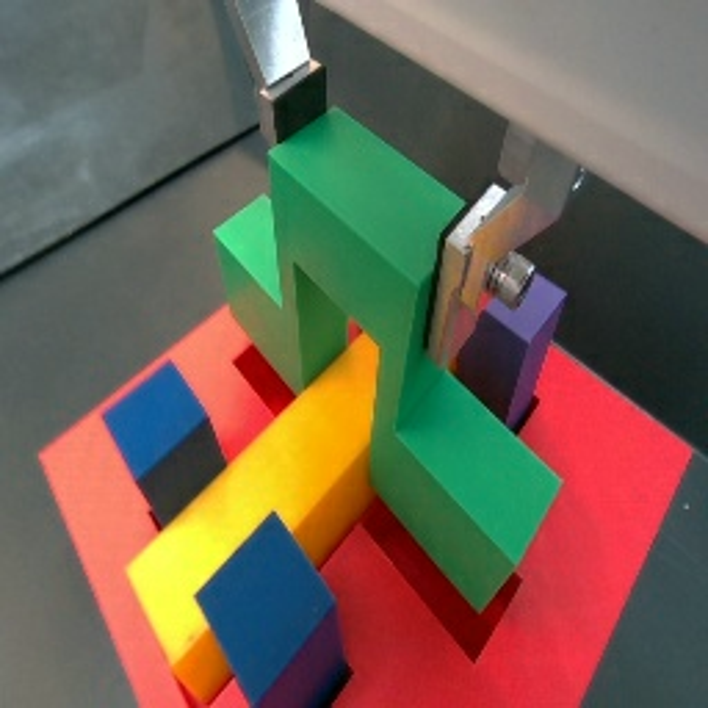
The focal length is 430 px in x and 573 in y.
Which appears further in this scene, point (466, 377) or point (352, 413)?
point (466, 377)

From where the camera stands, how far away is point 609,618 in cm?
16.8

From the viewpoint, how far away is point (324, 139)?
145 millimetres

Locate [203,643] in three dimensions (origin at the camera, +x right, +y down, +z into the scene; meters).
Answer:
(-0.049, 0.074, 0.146)

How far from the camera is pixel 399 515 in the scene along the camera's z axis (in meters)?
0.18

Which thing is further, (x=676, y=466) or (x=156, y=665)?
(x=676, y=466)

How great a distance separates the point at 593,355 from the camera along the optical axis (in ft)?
0.96

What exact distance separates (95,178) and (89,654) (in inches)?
12.75

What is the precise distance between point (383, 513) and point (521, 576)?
0.262ft

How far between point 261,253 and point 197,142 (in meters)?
0.31

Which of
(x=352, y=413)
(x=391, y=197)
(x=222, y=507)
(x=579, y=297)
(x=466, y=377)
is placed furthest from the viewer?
(x=579, y=297)

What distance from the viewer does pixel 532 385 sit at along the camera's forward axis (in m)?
0.21

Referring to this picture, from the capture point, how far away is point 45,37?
1.308 feet

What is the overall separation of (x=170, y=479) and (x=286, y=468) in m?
0.04

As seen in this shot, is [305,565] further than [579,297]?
No

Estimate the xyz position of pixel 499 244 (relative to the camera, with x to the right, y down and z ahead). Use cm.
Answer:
(3.8, -2.0, 10.6)

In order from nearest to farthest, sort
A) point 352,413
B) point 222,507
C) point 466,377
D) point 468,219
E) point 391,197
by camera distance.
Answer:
point 468,219, point 391,197, point 222,507, point 352,413, point 466,377

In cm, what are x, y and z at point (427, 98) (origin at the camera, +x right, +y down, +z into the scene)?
(6.4, -15.0, 33.7)

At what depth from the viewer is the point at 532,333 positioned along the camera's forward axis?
6.75 inches

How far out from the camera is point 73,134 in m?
0.40

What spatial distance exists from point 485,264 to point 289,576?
0.09 metres

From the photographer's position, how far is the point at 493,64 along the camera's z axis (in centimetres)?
7.2

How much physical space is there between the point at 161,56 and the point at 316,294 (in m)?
0.38
